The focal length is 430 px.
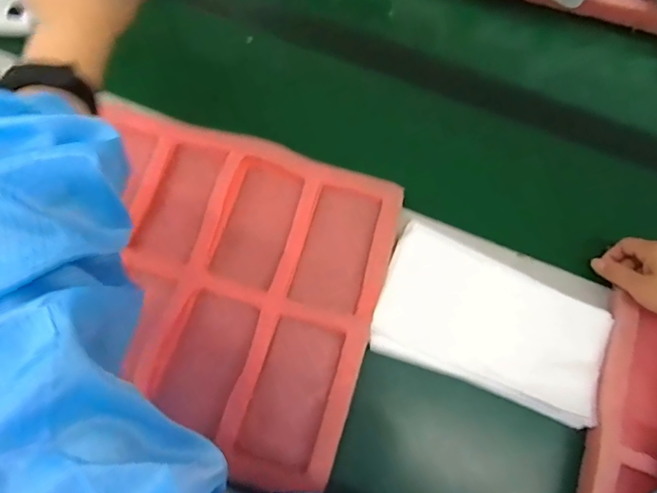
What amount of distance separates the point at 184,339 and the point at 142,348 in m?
0.04

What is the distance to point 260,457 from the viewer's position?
0.40 metres

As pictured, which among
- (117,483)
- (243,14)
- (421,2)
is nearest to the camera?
(117,483)

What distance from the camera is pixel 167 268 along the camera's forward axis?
0.46m

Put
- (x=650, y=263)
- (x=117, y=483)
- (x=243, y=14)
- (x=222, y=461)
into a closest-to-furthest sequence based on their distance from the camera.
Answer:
(x=117, y=483) < (x=222, y=461) < (x=650, y=263) < (x=243, y=14)

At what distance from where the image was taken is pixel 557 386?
1.418ft

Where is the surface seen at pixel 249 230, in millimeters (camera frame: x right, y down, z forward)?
(-85, -18, 467)

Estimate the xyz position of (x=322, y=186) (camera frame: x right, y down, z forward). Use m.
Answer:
(-0.007, -0.067, 0.481)

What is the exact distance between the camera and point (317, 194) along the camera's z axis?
18.87 inches

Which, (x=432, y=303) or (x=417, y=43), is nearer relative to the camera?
(x=432, y=303)

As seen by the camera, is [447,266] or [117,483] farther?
[447,266]

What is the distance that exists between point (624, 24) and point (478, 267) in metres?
0.44

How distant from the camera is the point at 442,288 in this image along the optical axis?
1.540 ft

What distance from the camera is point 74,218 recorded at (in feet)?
0.83

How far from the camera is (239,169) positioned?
0.49m

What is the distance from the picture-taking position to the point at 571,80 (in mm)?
639

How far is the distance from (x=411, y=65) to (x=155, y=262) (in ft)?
1.51

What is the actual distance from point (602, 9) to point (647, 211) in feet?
0.98

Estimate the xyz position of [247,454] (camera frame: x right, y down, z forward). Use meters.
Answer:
(-0.075, 0.193, 0.398)

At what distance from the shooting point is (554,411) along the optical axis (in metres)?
0.42

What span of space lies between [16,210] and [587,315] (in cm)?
50.1

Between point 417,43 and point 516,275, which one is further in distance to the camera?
point 417,43

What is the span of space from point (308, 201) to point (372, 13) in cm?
34.4
